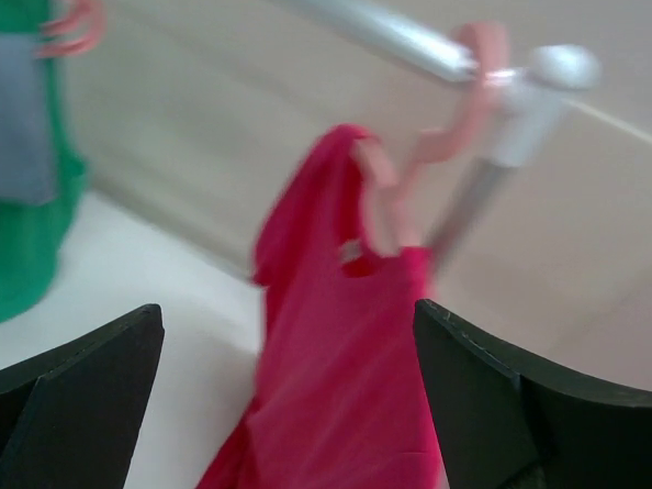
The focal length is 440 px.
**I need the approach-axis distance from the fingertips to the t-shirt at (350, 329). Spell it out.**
Nine centimetres

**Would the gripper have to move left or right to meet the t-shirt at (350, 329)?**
Right

